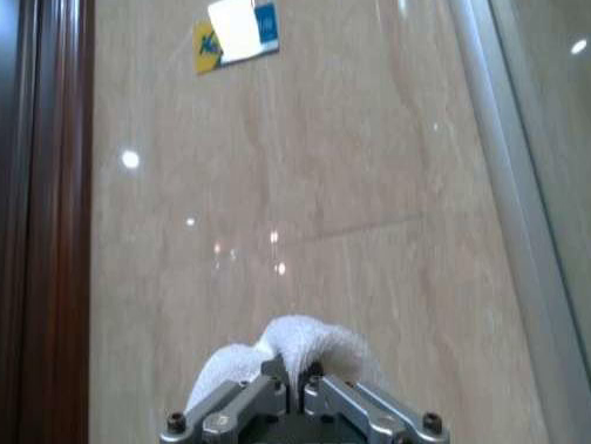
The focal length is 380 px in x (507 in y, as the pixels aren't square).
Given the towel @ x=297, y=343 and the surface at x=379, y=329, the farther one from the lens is the surface at x=379, y=329.
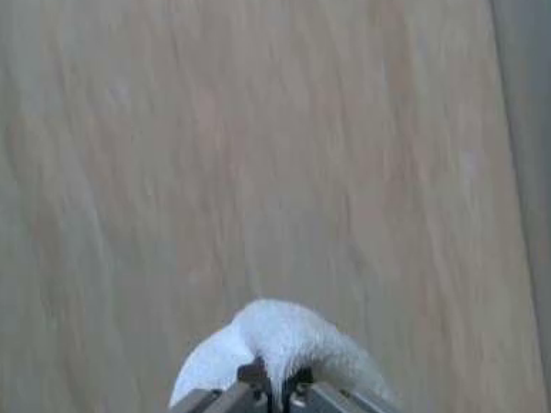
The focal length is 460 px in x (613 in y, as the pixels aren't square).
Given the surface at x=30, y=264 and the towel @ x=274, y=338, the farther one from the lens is the surface at x=30, y=264.
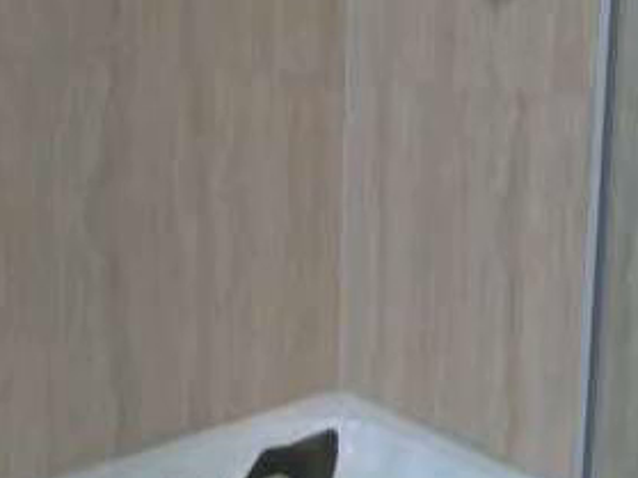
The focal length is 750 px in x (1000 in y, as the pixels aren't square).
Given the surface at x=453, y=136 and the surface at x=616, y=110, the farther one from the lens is the surface at x=453, y=136.
